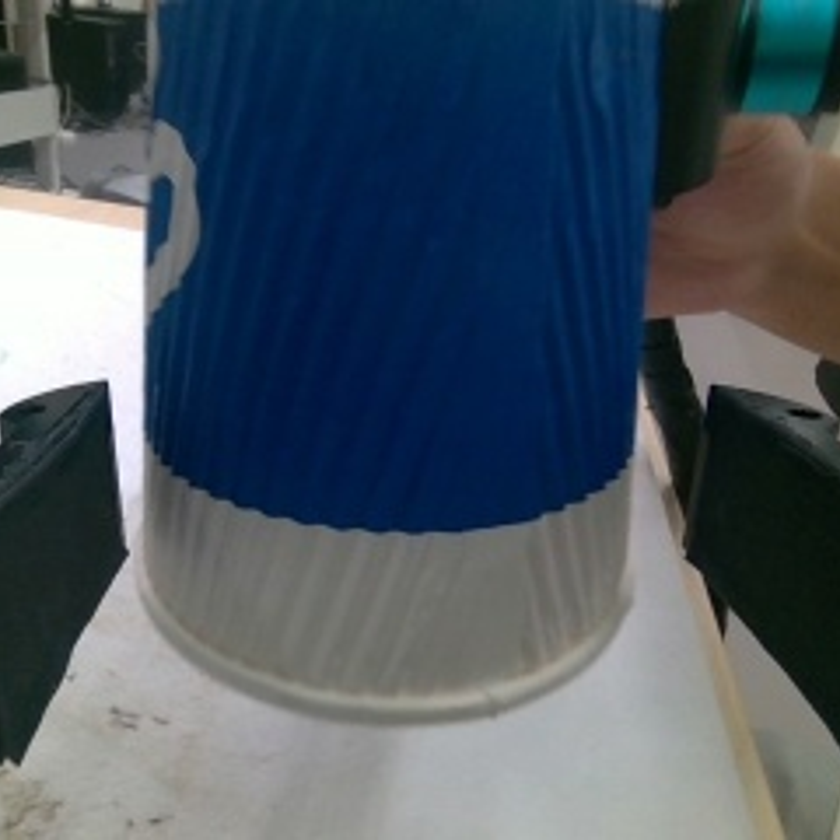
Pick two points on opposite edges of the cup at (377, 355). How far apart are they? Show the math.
Actual span ≈ 5.9 cm
Edge pixels: (145, 348), (638, 364)
Span in the image = √((638 − 145)² + (364 − 348)²) = 493 px
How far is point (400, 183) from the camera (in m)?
0.073
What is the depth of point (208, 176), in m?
0.079
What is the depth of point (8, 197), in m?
0.580
